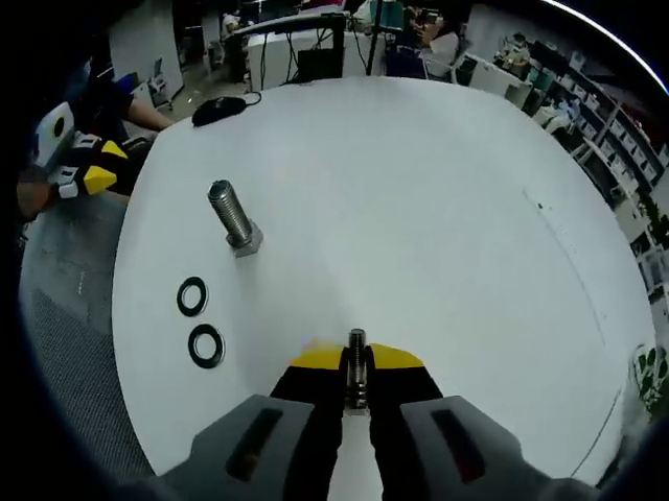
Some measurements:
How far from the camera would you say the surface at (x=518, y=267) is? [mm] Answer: Close to 182 mm.
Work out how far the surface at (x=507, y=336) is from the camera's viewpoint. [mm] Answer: It's 147 mm away.
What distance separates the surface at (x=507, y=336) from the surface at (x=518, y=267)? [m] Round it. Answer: approx 0.08 m
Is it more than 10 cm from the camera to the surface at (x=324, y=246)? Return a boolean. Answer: True
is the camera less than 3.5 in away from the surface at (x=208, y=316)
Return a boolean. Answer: False
